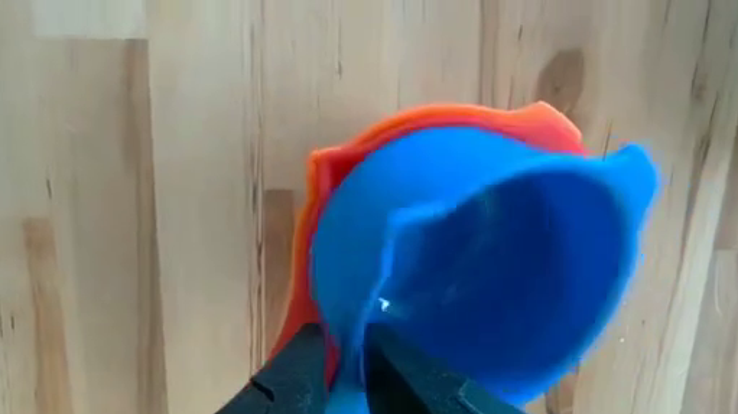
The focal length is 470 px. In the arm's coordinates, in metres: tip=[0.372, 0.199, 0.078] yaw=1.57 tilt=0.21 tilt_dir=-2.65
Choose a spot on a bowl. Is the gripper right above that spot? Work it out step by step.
Bowl: pixel (348, 354)
Spot straight below the gripper: (347, 340)
Offset right in the image ≈ 0.000 m
Offset up in the image ≈ 0.002 m
Image right, in the arm's axes = (cos(yaw), sin(yaw)) = (cos(1.57), sin(1.57)) = (0.001, 1.000)
Image up, in the arm's axes = (-sin(yaw), cos(yaw)) = (-1.000, 0.001)
Move = offset right × image right + offset up × image up = 0.000 × (0.001, 1.000) + 0.002 × (-1.000, 0.001) = (-0.002, 0.000) m
Goal = tip + move = (0.372, 0.199) + (-0.002, 0.000) = (0.370, 0.199) m
Length of the move = √((-0.002)² + 0.000²) = 0.002 m
Lined up (within 0.02 m)? 0.002 < 0.02, so yes
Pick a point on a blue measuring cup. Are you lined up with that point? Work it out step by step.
Blue measuring cup: pixel (483, 274)
Spot straight below the gripper: (347, 340)
Offset right in the image ≈ 0.040 m
Offset up in the image ≈ 0.009 m
Image right, in the arm's axes = (cos(yaw), sin(yaw)) = (cos(1.57), sin(1.57)) = (0.001, 1.000)
Image up, in the arm's axes = (-sin(yaw), cos(yaw)) = (-1.000, 0.001)
Move = offset right × image right + offset up × image up = 0.040 × (0.001, 1.000) + 0.009 × (-1.000, 0.001) = (-0.009, 0.040) m
Goal = tip + move = (0.372, 0.199) + (-0.009, 0.040) = (0.363, 0.239) m
Length of the move = √((-0.009)² + 0.040²) = 0.041 m
Lined up (within 0.02 m)? 0.041 ≥ 0.02, so no
